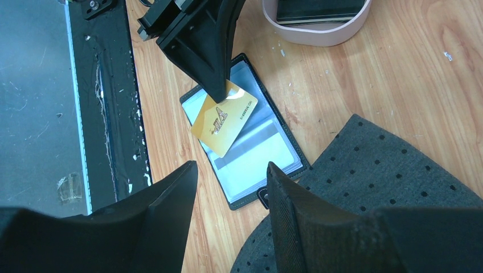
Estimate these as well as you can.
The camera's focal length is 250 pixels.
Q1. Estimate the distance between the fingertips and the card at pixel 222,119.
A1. 13.2 centimetres.

